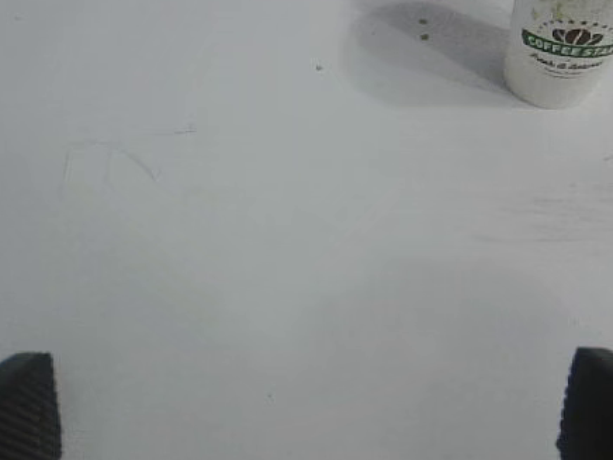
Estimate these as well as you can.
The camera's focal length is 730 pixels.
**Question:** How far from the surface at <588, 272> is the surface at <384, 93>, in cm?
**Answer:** It's about 16.9 centimeters.

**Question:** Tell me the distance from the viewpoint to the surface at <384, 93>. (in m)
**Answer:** The depth is 0.473 meters.

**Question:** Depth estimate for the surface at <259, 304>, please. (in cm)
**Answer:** Looks like 40.1 centimeters.

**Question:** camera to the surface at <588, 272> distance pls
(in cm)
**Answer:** 40.6 centimeters.

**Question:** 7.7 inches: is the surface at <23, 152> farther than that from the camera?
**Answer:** Yes.

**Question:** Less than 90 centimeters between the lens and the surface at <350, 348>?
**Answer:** Yes.

